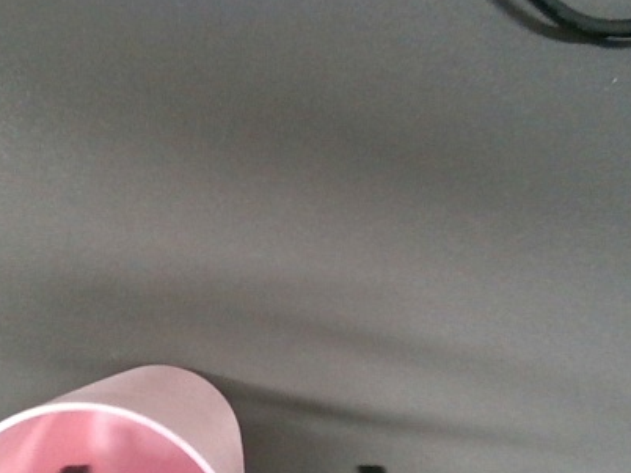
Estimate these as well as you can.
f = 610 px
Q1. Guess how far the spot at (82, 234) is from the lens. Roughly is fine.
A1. around 21 centimeters

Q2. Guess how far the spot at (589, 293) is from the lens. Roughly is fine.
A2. around 22 centimeters

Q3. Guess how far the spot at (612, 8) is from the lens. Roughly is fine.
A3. around 22 centimeters

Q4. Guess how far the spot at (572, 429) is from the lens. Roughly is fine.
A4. around 22 centimeters

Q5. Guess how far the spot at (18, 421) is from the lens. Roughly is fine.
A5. around 13 centimeters

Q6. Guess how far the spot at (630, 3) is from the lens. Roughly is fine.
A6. around 22 centimeters

